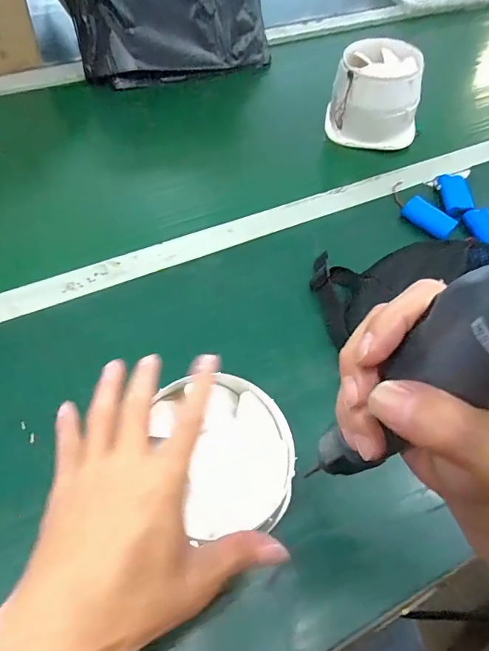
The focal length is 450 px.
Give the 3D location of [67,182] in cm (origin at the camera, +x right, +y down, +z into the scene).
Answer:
(-31.9, -25.8, 80.8)

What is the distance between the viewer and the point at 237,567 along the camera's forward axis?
231 millimetres

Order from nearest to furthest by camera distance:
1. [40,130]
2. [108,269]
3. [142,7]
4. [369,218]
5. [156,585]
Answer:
[156,585] < [108,269] < [369,218] < [142,7] < [40,130]

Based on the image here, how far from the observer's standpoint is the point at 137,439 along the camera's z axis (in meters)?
0.246

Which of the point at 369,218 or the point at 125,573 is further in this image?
the point at 369,218

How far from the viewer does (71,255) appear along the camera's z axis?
866mm

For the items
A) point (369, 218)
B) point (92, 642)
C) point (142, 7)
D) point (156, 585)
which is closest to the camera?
point (92, 642)

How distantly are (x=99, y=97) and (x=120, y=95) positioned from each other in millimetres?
35

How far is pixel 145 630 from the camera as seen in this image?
19.5 cm

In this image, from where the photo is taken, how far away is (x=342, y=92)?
0.631m

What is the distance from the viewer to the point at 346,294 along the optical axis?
1.684 ft

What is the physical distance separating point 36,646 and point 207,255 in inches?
16.61

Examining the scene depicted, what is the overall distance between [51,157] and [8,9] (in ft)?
0.692

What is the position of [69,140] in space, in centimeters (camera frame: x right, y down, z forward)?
(-30.2, -31.9, 77.1)

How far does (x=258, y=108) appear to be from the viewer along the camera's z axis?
825 mm

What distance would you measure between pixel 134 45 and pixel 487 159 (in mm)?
557

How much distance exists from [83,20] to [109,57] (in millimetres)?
60

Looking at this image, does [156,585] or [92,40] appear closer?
[156,585]

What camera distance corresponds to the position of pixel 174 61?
0.735 metres

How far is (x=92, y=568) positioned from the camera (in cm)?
19.6

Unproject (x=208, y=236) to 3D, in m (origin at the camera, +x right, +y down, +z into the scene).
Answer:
(-0.044, -0.110, 0.551)

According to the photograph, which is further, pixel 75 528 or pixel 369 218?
pixel 369 218

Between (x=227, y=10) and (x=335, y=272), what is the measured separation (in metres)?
0.517
